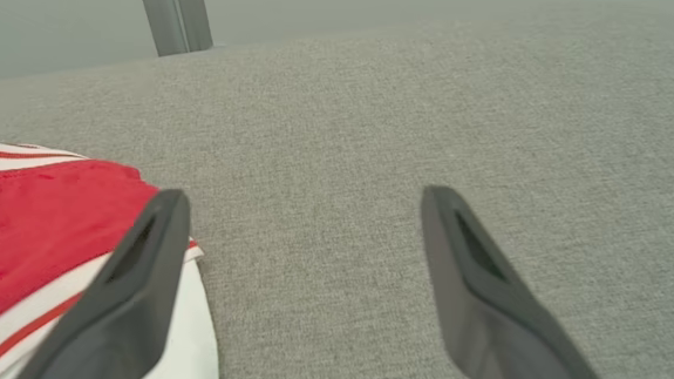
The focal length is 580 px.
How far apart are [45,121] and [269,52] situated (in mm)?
167

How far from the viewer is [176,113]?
345 mm

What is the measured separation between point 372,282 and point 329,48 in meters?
0.238

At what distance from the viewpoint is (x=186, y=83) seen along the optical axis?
38.3 cm

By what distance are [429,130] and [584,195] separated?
0.083 m

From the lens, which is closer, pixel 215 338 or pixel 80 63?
pixel 215 338

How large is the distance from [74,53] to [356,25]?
36.7cm

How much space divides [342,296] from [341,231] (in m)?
0.036

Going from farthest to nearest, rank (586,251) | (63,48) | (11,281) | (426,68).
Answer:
(63,48)
(426,68)
(586,251)
(11,281)

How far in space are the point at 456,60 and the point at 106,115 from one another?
229 mm

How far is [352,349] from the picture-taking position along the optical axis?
0.210m

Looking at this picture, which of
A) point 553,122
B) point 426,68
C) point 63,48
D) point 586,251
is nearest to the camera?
point 586,251

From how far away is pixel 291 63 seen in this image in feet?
1.317

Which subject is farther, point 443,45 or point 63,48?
point 63,48

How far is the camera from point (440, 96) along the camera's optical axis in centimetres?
34.3

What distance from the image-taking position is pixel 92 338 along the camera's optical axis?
0.073m

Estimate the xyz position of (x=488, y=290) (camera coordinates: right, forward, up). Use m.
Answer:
(0.021, 0.085, -0.014)

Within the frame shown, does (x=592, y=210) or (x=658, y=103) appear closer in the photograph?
(x=592, y=210)

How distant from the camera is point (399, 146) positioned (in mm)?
304

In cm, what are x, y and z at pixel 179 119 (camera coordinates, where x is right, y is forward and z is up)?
(-9.4, 33.6, 4.2)

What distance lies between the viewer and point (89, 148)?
0.313m

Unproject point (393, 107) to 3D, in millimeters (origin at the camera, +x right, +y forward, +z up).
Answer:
(32, 336, 47)

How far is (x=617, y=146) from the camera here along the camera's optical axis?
0.299 metres
